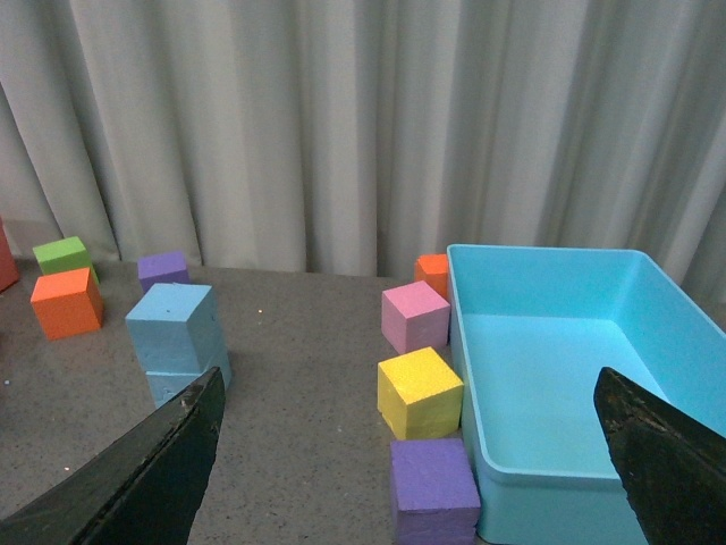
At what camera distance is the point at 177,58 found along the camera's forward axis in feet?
1.918

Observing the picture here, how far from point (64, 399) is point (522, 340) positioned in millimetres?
524

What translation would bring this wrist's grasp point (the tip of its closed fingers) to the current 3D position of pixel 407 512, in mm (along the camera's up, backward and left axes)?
(-140, -211, -23)

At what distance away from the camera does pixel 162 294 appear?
42.5 cm

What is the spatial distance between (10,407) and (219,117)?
41.4 centimetres

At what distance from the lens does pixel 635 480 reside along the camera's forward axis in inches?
3.37

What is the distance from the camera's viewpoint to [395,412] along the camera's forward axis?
1.372 ft

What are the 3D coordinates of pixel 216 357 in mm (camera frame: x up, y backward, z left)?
(-79, -453, 148)

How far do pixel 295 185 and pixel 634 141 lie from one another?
0.464 m

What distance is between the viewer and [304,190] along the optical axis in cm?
67.9

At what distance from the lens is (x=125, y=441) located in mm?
76

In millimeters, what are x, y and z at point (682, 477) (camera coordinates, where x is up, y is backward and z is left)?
(-33, -75, -53)

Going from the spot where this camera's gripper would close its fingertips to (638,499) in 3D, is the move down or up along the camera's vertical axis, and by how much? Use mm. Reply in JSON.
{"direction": "down", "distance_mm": 20}

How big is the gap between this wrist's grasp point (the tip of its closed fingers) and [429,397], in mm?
312

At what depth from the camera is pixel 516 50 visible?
580 mm

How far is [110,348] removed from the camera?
0.551m

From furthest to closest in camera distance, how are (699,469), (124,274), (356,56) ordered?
1. (124,274)
2. (356,56)
3. (699,469)

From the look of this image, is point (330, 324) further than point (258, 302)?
No

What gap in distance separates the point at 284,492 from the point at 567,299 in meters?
0.419

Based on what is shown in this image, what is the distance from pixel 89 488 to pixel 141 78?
0.622 meters

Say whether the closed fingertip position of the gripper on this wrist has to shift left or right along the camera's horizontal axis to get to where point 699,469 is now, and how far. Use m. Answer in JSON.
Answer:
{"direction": "right", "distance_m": 0.045}

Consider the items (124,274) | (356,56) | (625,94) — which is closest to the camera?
(356,56)

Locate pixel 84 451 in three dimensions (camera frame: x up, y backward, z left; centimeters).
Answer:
(-16.3, -42.1, 26.2)

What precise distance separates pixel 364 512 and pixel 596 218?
0.547 m

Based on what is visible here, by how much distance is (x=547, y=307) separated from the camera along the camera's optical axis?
0.593 m

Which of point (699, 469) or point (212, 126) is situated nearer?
point (699, 469)

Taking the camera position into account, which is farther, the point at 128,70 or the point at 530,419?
the point at 128,70
